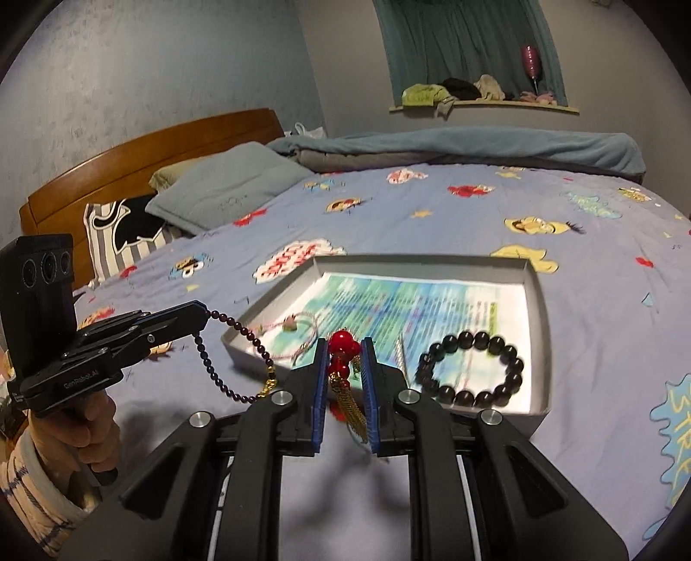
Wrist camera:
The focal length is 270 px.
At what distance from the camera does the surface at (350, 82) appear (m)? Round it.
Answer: In this image, the depth of the surface at (350, 82) is roughly 1.88 m.
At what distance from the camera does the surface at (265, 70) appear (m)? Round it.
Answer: In this image, the depth of the surface at (265, 70) is roughly 1.50 m.
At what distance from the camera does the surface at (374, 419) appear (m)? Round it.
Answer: In this image, the depth of the surface at (374, 419) is roughly 0.07 m.
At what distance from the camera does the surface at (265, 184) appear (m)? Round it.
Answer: In this image, the depth of the surface at (265, 184) is roughly 1.02 m.
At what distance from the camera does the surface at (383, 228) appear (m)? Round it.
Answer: In this image, the depth of the surface at (383, 228) is roughly 0.51 m.
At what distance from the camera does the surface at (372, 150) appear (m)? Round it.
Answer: In this image, the depth of the surface at (372, 150) is roughly 1.07 m.
